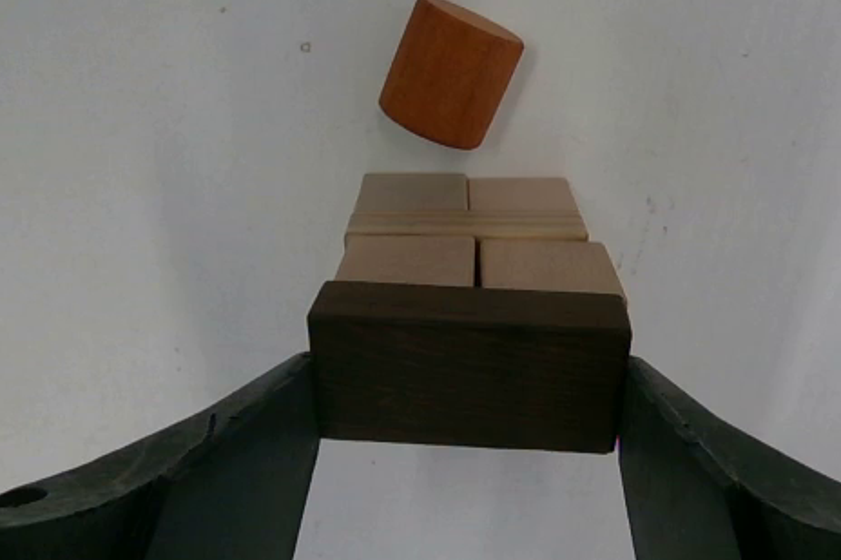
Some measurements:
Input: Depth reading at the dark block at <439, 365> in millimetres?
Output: 141 millimeters.
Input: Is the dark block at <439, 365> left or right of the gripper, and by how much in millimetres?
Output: Left: 5 millimeters.
